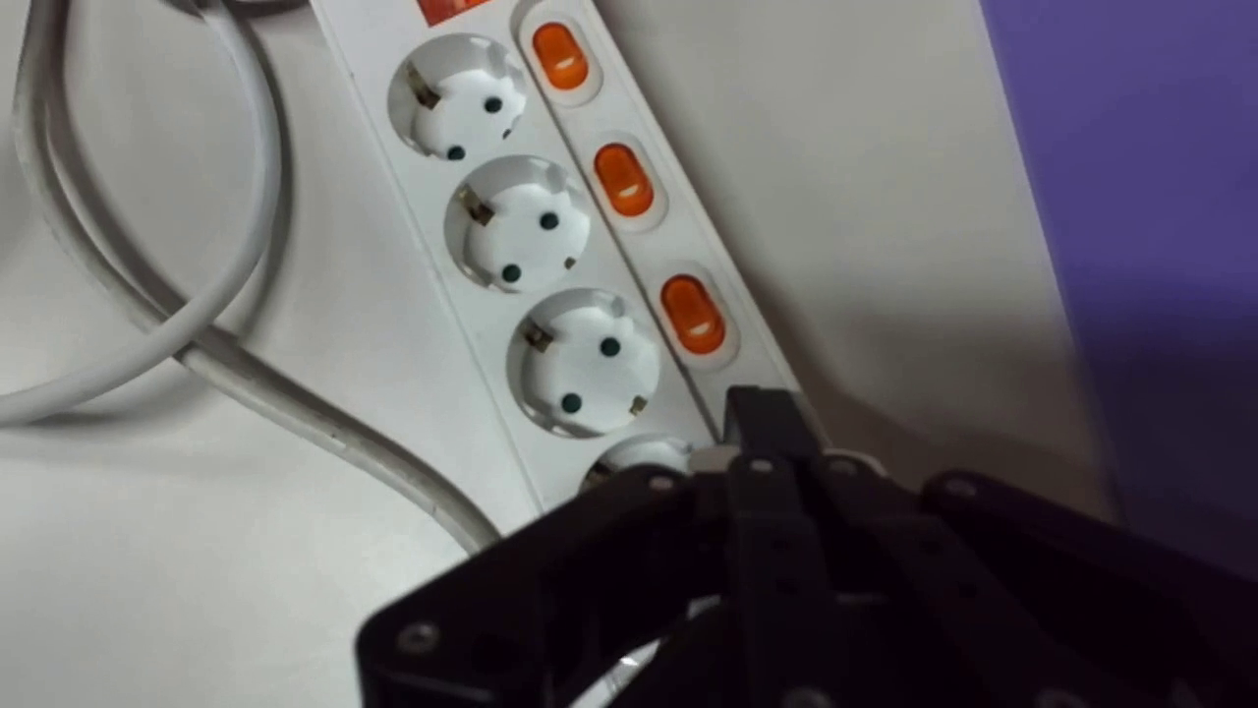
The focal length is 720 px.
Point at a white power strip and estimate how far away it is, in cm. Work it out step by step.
Location: (600, 303)
Opposite edges: (432, 264), (674, 154)
Size in pixels = √((674 − 432)² + (264 − 154)²) = 266 px
Actual size ≈ 7.2 cm
Depth = focal length × actual size / size in pixels = 720 × 7.2 / 266 = 19.5 cm
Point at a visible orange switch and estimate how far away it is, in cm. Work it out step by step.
Location: (692, 311)
Opposite edges: (674, 276), (712, 352)
Size in pixels = √((712 − 674)² + (352 − 276)²) = 85 px
Actual size ≈ 2.2 cm
Depth = focal length × actual size / size in pixels = 720 × 2.2 / 85 = 18.6 cm
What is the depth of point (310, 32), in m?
0.250
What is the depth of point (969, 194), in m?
0.222
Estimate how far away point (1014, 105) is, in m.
0.225
